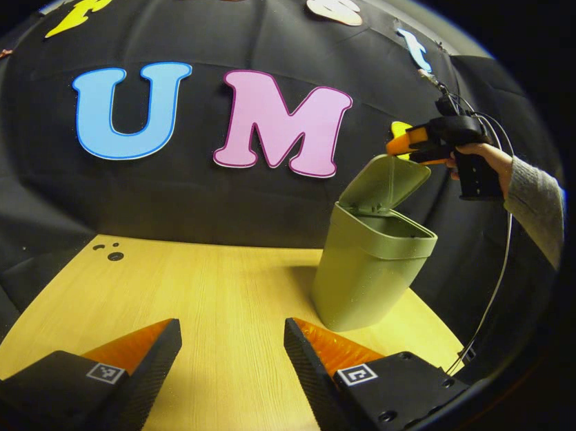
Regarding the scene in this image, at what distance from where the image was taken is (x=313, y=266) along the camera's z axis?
728 millimetres

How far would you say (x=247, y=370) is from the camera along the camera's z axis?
0.302 metres

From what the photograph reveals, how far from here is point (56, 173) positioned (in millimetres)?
343

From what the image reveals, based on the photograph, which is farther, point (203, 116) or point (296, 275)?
point (296, 275)

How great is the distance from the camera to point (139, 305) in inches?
14.79

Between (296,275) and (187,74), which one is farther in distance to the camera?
(296,275)

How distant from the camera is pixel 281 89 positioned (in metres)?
0.470

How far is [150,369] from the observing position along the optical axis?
0.063 m

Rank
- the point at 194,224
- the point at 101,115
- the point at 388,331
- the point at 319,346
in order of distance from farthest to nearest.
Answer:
1. the point at 194,224
2. the point at 388,331
3. the point at 101,115
4. the point at 319,346

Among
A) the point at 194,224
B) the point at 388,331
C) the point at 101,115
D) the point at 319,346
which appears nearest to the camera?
the point at 319,346

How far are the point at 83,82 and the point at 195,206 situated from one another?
20.69 inches

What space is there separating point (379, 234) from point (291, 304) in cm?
30.7

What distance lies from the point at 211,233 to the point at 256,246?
0.166 m

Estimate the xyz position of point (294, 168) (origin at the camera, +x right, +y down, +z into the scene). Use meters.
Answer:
(0.023, -0.144, 0.589)

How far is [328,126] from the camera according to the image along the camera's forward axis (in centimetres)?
55.5

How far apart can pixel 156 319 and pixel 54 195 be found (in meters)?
0.525

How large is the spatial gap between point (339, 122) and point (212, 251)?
1.957 ft

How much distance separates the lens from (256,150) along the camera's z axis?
536 millimetres

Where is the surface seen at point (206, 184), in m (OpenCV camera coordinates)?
(-0.213, -0.095, 0.552)

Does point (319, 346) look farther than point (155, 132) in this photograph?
No

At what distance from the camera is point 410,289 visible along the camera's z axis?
0.675 m

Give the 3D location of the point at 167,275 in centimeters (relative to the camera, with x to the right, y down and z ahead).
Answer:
(-31.7, 18.6, 50.7)

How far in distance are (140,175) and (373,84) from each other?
73.6 centimetres
